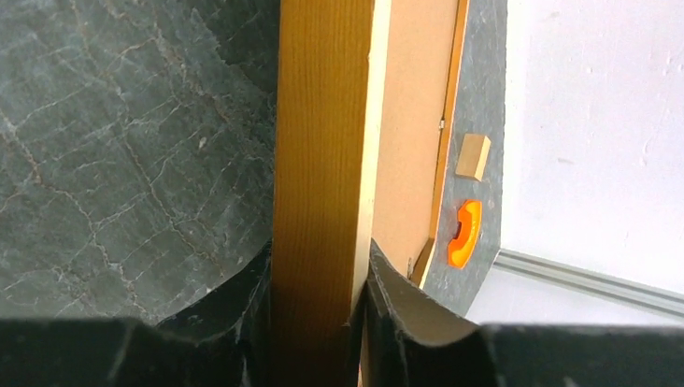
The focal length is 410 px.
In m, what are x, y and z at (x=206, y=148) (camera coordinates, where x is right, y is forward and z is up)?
(-0.067, 0.197, 0.022)

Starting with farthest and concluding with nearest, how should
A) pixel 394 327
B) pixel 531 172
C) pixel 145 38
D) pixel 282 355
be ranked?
1. pixel 531 172
2. pixel 145 38
3. pixel 282 355
4. pixel 394 327

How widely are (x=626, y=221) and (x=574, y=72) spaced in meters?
0.24

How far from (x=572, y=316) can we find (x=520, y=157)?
0.869ft

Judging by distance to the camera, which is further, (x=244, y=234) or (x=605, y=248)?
(x=605, y=248)

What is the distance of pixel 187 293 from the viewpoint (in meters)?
0.20

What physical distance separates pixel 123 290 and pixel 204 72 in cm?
10.6

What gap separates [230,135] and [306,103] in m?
0.13

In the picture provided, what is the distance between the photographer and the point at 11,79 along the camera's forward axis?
130 mm

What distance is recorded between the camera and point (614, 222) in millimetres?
625

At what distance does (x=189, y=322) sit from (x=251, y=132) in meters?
0.16

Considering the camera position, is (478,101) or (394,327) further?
(478,101)

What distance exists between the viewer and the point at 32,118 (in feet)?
0.45

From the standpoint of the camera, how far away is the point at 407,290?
0.10m

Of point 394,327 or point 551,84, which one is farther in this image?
point 551,84

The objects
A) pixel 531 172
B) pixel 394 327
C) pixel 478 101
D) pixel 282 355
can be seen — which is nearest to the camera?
pixel 394 327

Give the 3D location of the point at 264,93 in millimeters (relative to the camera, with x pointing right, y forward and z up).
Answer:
(-43, 222, 55)

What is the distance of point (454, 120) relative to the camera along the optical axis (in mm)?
452

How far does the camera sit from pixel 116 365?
31 mm

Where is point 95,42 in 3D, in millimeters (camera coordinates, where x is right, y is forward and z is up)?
(-93, 148, 57)

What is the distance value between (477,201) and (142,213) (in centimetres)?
44.1

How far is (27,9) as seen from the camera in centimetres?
13.0

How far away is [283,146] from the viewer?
91 mm
